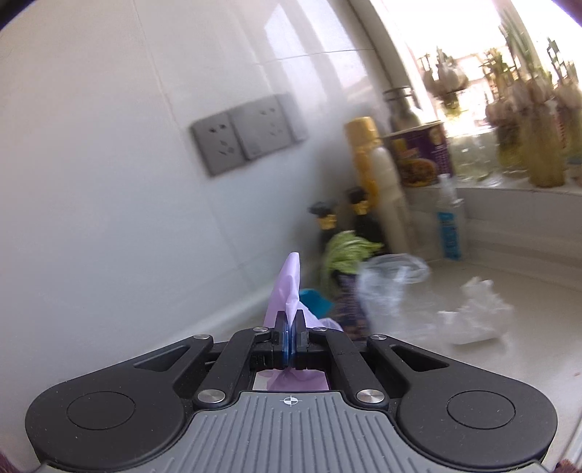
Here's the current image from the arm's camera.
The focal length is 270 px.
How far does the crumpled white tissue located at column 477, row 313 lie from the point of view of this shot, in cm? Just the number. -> 22.4
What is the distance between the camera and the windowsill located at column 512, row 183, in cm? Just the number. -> 27.7
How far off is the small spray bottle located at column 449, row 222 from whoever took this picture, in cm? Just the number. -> 35.1
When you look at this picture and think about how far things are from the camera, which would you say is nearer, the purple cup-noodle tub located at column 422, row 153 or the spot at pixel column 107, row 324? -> spot at pixel column 107, row 324
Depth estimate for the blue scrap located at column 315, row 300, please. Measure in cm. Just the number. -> 34.9
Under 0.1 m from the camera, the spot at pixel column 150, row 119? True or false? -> False
